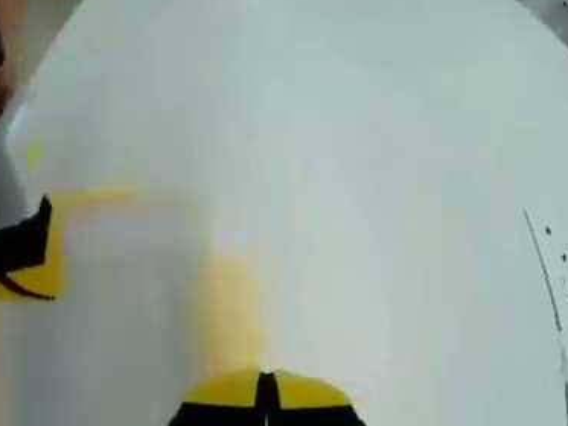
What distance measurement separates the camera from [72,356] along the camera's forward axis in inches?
6.76

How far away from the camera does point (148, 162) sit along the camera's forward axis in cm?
25.6

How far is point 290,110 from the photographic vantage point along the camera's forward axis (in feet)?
0.97

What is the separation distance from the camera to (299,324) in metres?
0.20

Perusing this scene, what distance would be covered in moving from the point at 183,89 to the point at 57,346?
26.5 centimetres

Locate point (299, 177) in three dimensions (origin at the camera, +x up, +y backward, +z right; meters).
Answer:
(0.029, -0.263, 0.013)

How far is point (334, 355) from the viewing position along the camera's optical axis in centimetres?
19.4

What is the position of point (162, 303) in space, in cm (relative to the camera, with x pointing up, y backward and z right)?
(-6.1, -20.2, -8.3)

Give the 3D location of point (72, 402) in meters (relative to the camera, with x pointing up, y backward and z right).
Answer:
(-0.127, -0.154, -0.142)

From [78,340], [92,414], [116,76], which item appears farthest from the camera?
[116,76]

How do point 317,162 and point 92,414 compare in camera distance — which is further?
point 317,162

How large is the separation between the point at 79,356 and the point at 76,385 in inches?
0.85

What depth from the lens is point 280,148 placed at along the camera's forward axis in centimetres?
27.5

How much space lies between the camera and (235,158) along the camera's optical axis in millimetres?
267

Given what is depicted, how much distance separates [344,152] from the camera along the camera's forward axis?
27.7cm

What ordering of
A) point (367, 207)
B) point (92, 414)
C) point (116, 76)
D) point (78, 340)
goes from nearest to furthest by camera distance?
point (92, 414)
point (78, 340)
point (367, 207)
point (116, 76)

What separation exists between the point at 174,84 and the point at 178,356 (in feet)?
0.86

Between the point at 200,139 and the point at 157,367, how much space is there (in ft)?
0.63

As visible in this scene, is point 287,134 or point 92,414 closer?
point 92,414

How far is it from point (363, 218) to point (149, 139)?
19.8 centimetres

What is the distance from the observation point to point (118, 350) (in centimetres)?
18.1

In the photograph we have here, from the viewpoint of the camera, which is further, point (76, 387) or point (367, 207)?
point (367, 207)
